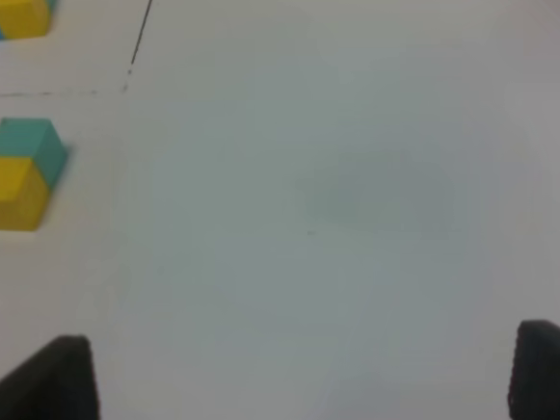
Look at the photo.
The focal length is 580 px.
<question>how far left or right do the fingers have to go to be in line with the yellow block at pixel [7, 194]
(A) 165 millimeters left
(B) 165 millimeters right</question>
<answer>A</answer>
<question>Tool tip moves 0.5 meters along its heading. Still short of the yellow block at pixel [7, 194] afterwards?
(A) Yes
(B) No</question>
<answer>B</answer>
